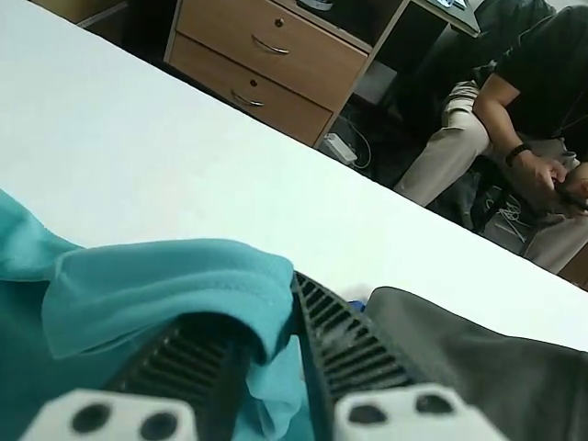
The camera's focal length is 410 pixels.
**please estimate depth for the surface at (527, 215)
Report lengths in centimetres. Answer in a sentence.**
I'd say 201.2 cm.

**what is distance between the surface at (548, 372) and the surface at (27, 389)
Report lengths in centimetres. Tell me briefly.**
About 30.7 cm, straight-line.

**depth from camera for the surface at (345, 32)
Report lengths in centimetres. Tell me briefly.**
About 102.5 cm from the camera.

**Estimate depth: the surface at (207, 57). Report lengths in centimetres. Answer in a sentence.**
The surface at (207, 57) sits about 110.6 cm away.

